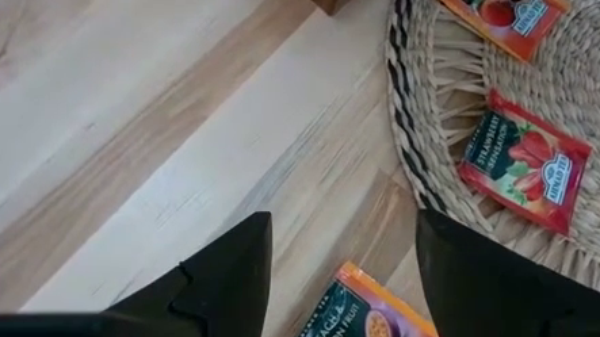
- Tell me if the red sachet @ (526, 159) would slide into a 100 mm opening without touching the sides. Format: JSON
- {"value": true}
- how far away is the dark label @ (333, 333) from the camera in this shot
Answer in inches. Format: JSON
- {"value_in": 8.7}
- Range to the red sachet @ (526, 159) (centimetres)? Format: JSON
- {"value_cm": 25.9}
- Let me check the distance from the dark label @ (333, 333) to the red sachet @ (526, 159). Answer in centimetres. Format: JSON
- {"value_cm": 15.1}
